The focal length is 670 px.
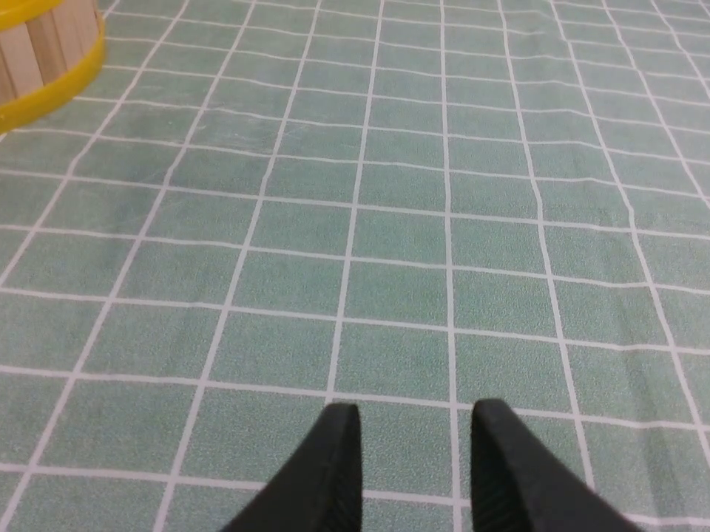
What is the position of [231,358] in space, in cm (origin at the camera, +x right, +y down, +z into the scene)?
(-5.0, 3.8, 27.3)

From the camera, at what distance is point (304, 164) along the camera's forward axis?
376 millimetres

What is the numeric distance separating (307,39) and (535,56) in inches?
6.59

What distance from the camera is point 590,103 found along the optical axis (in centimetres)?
44.7

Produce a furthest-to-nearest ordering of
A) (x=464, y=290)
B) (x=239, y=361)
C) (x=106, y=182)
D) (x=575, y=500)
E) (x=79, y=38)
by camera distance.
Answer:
(x=79, y=38), (x=106, y=182), (x=464, y=290), (x=239, y=361), (x=575, y=500)

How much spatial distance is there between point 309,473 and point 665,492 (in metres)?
0.198

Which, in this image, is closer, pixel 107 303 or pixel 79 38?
pixel 107 303

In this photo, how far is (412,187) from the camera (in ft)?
1.201

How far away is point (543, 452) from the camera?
93 millimetres

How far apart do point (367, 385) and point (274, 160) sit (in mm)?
160

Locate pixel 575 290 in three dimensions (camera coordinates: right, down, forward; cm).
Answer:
(10.5, 1.1, 31.3)

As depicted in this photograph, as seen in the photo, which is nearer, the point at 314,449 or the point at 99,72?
the point at 314,449

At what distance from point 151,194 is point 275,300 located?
99mm

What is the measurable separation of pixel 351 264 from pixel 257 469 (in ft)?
0.374

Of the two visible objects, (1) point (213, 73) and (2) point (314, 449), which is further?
(1) point (213, 73)

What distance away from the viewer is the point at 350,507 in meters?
0.098

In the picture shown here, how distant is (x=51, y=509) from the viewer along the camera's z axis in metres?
0.224

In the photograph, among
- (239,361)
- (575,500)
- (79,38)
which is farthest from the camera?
(79,38)

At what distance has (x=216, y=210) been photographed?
341 mm

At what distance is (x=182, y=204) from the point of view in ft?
1.128

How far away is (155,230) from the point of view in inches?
12.92

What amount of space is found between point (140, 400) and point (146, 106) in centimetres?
21.4

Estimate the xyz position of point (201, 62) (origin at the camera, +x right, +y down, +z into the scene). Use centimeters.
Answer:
(-10.1, -13.5, 45.4)
